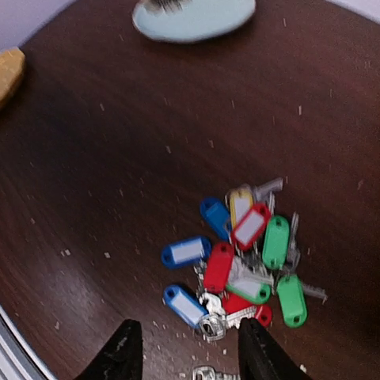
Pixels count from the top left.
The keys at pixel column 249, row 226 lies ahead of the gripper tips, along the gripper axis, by 14.4 centimeters.
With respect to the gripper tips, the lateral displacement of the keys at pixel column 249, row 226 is 5.7 centimeters to the right.
